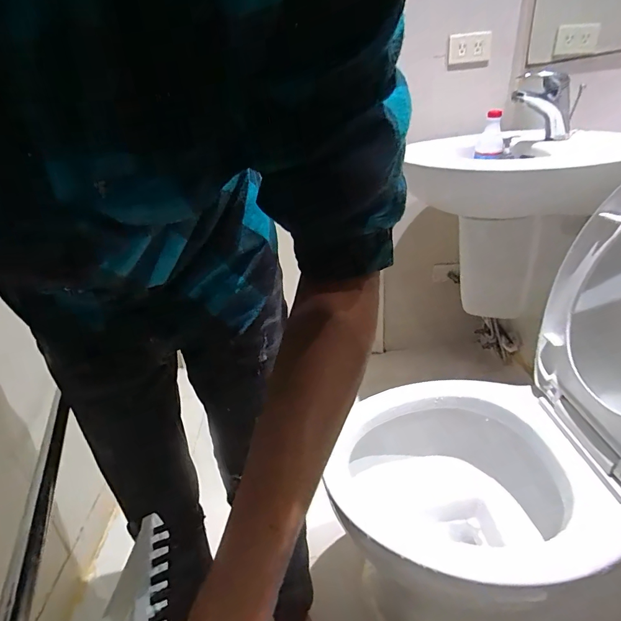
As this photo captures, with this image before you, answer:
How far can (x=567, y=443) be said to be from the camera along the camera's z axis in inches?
24.52

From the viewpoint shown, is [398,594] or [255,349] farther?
[398,594]

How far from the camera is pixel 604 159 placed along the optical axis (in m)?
0.797

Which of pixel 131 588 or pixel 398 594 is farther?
pixel 398 594

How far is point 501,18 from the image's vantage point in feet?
3.509

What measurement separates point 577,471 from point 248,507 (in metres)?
0.613

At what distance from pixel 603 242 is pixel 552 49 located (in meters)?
0.810

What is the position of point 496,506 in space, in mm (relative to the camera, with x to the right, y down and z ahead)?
(353, 372, 734)

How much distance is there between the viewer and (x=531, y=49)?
41.48 inches

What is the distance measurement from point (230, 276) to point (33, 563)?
0.282 meters

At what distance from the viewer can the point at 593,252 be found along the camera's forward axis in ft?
1.903

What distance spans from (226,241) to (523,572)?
0.712 m

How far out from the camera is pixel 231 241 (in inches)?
16.03

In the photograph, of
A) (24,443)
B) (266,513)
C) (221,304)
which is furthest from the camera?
(24,443)

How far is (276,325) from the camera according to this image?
0.478 meters

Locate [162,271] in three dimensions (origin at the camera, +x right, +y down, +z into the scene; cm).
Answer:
(-12.6, -3.4, 33.0)

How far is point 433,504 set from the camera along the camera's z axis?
2.671ft

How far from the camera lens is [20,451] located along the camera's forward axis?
26.63 inches

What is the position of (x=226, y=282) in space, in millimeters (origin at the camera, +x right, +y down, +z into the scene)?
(-92, -30, 424)

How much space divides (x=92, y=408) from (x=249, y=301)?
21.6 cm

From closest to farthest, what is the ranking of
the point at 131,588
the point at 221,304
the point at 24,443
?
the point at 131,588 → the point at 221,304 → the point at 24,443

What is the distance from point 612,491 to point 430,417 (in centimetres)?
28.4

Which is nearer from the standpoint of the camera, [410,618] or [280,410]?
[280,410]
